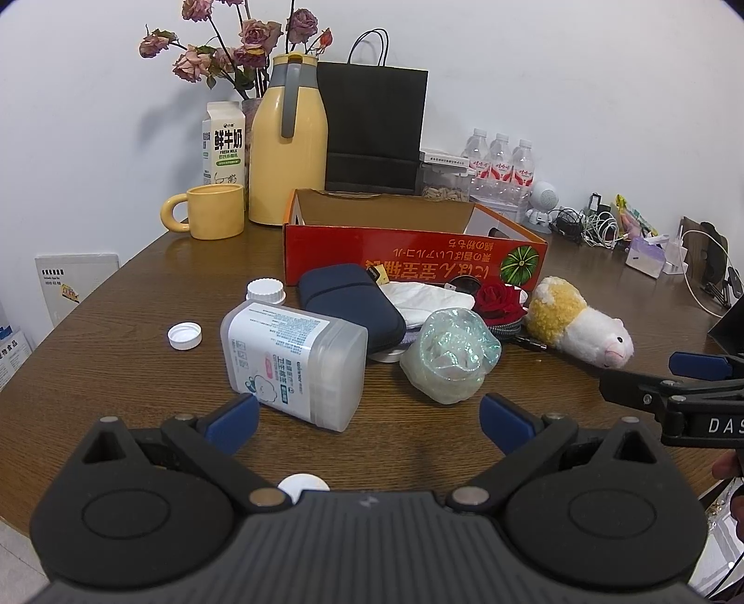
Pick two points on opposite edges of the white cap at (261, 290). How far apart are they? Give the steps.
True span ≈ 3.9 cm
Endpoints: (246, 289), (285, 292)
Apparent span = sqrt((285 - 246)^2 + (292 - 289)^2) = 39 px
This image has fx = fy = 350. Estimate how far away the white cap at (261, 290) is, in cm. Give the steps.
Distance from the camera = focal length * true span / apparent span = 350 * 3.9 / 39 = 35.0 cm
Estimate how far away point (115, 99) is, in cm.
61.1
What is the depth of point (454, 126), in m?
0.75
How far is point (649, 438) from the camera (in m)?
0.07
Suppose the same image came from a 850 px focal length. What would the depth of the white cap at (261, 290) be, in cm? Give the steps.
Distance from the camera = focal length * true span / apparent span = 850 * 3.9 / 39 = 85.0 cm
